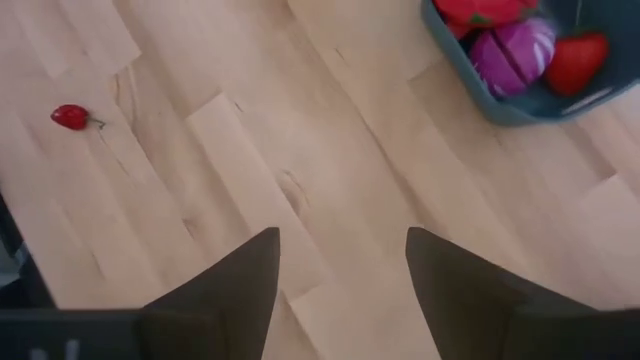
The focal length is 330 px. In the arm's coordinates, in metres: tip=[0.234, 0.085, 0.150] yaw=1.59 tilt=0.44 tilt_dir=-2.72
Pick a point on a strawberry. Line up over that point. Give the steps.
Strawberry: at (581, 55)
Where the gripper would land: (366, 214)
Gap right in the picture ≈ 0.148 m
Gap up in the picture ≈ 0.113 m
Picture right, in the arm's axes = (cos(yaw), sin(yaw)) = (cos(1.59), sin(1.59)) = (-0.019, 1.000)
Picture up, in the arm's axes = (-sin(yaw), cos(yaw)) = (-1.000, -0.019)
Move = gap right × picture right + gap up × picture up = 0.148 × (-0.019, 1.000) + 0.113 × (-1.000, -0.019) = (-0.116, 0.146) m
Target = tip + move = (0.234, 0.085) + (-0.116, 0.146) = (0.118, 0.231) m
Distance to move = √((-0.116)² + 0.146²) = 0.186 m
Lined up before the move (within 0.02 m)? 0.186 ≥ 0.02, so no
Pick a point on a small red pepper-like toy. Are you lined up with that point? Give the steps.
Small red pepper-like toy: at (70, 115)
Where the gripper would land: (366, 214)
Gap right in the picture ≈ -0.266 m
Gap up in the picture ≈ 0.087 m
Picture right, in the arm's axes = (cos(yaw), sin(yaw)) = (cos(1.59), sin(1.59)) = (-0.019, 1.000)
Picture up, in the arm's axes = (-sin(yaw), cos(yaw)) = (-1.000, -0.019)
Move = gap right × picture right + gap up × picture up = -0.266 × (-0.019, 1.000) + 0.087 × (-1.000, -0.019) = (-0.082, -0.268) m
Target = tip + move = (0.234, 0.085) + (-0.082, -0.268) = (0.152, -0.183) m
Distance to move = √((-0.082)² + (-0.268)²) = 0.280 m
Lined up (within 0.02 m)? 0.280 ≥ 0.02, so no
